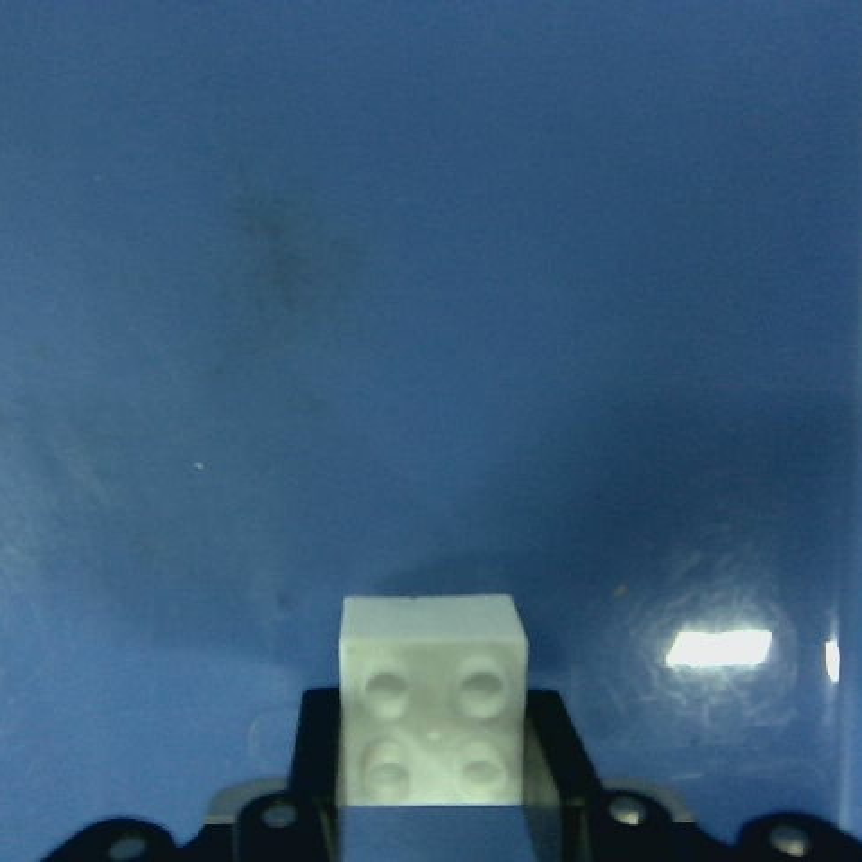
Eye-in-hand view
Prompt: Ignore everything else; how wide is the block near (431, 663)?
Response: 3.1 cm

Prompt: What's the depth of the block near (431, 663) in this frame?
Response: 14.2 cm

